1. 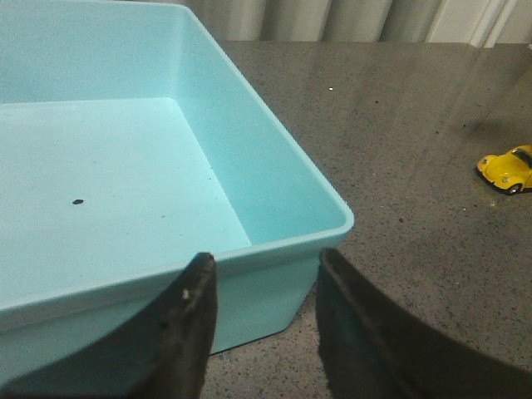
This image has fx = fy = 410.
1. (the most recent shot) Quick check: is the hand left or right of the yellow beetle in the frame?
Left.
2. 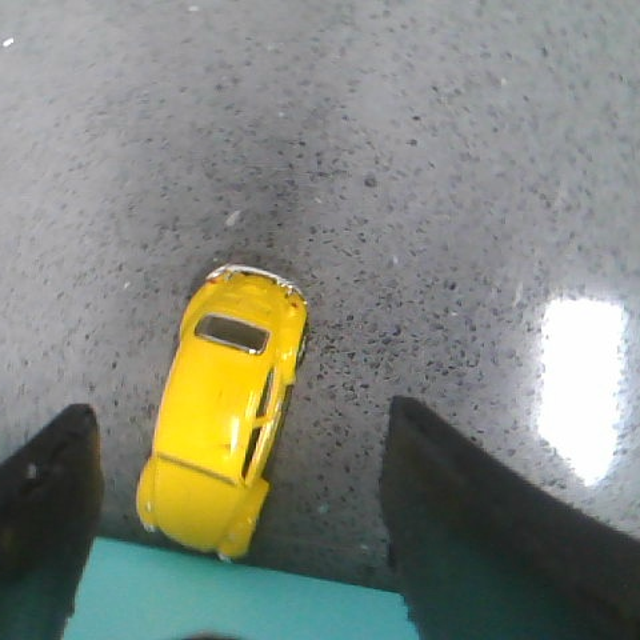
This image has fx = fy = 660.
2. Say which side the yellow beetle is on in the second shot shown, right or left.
Left.
